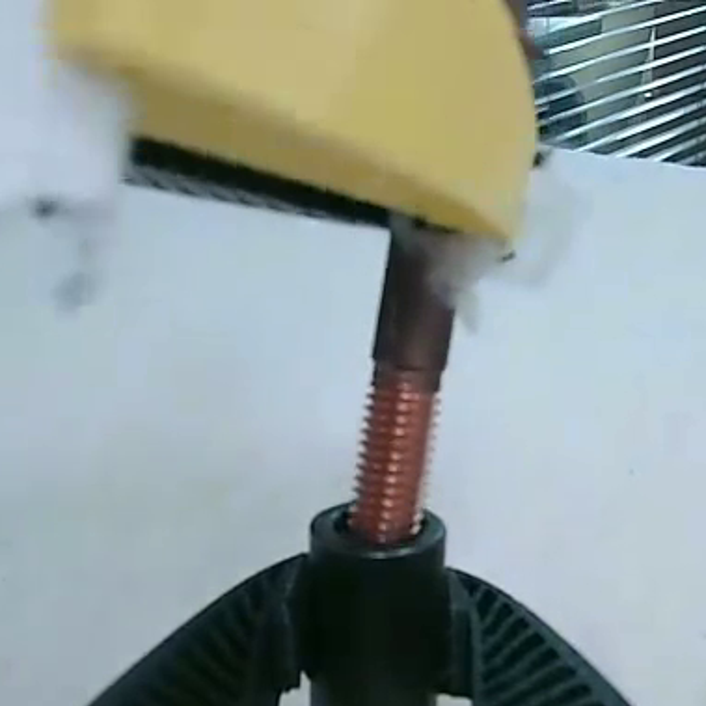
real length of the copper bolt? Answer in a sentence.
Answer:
The maximum extent of the copper bolt is roughly 1.5 inches.
